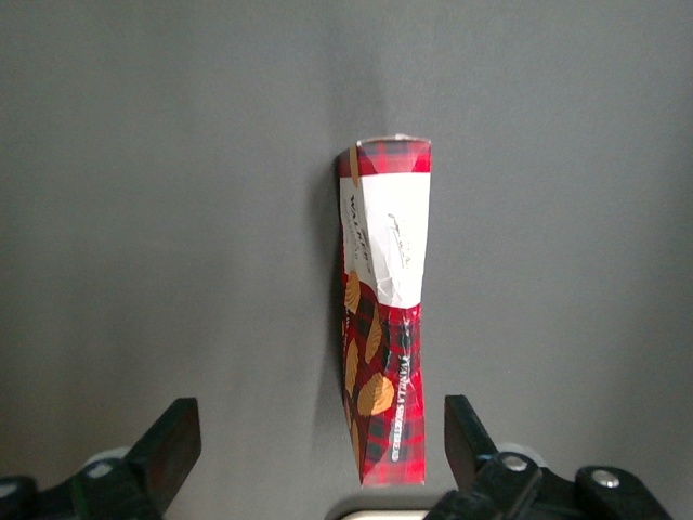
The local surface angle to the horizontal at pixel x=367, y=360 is 84 deg.
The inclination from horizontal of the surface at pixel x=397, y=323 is 37 deg.
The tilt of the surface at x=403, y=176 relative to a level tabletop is 5 deg.
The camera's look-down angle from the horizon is 80 deg.
